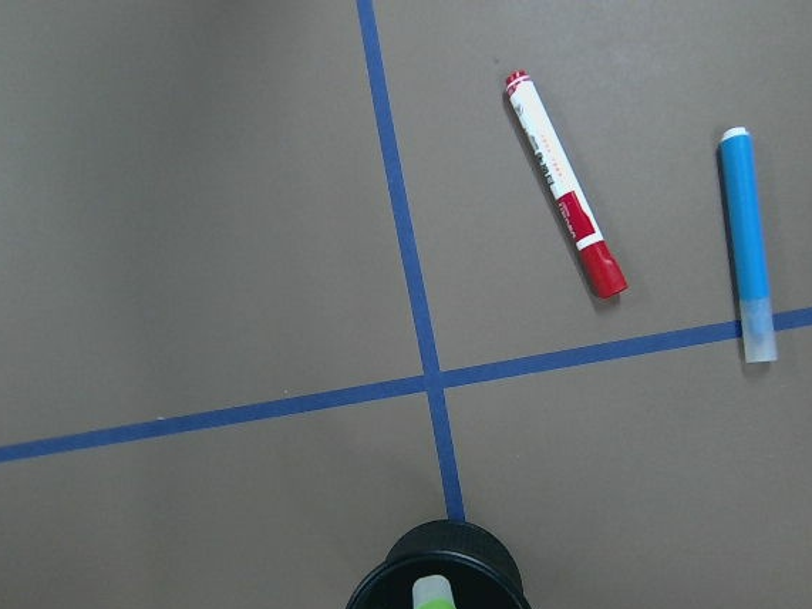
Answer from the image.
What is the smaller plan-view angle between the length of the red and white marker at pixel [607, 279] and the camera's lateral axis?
67°
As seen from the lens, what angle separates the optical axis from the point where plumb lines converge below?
10°
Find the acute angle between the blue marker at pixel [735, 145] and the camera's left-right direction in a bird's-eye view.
85°
